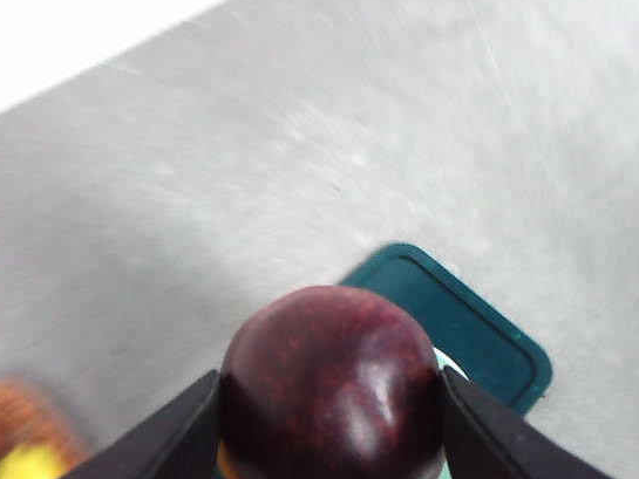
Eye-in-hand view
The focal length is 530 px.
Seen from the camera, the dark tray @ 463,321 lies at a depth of 41.0 cm.
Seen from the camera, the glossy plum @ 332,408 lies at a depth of 10.5 cm.
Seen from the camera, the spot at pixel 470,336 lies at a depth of 40.2 cm.
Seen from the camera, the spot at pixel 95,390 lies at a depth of 37.7 cm.
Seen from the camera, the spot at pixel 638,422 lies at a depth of 37.2 cm.
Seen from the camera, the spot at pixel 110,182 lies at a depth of 47.9 cm.
